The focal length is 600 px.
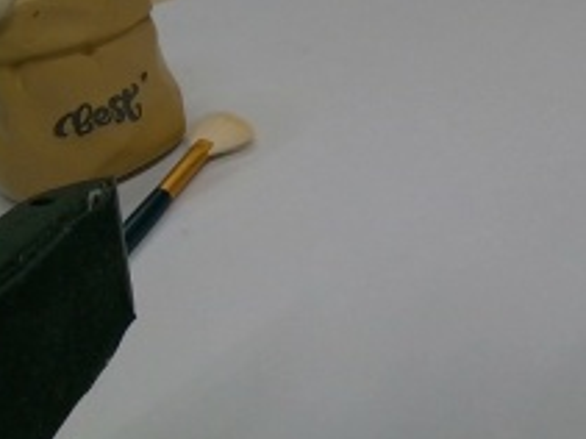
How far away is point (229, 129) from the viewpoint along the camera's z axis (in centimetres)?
25.9

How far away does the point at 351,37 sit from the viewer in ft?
1.090

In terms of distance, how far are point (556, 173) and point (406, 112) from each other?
7.4 cm

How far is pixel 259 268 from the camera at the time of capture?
0.193 meters

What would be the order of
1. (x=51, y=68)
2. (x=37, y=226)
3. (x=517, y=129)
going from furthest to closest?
(x=517, y=129) → (x=51, y=68) → (x=37, y=226)

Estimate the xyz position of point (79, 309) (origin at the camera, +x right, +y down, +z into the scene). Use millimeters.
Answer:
(-27, 12, 84)

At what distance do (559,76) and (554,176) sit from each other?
86mm

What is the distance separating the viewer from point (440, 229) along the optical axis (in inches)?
7.72

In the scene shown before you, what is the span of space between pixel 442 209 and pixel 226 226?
75mm

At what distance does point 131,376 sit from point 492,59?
0.227m

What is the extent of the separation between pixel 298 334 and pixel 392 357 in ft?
0.089

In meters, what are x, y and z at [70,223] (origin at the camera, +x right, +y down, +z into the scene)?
(-0.029, 0.000, 0.083)

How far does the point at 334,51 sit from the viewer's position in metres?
0.321

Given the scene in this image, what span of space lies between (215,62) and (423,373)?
223 millimetres

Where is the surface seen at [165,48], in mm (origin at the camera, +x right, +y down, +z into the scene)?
(-70, -96, 346)

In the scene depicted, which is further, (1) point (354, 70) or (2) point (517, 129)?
(1) point (354, 70)

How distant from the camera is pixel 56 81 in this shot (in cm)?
21.8

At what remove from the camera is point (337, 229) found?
203 millimetres

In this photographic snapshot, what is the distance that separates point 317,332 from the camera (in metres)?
0.169

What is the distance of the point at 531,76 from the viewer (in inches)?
10.79

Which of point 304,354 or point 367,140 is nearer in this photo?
point 304,354

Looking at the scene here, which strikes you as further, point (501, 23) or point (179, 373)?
point (501, 23)

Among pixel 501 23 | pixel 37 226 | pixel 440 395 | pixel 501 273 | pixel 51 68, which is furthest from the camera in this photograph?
pixel 501 23
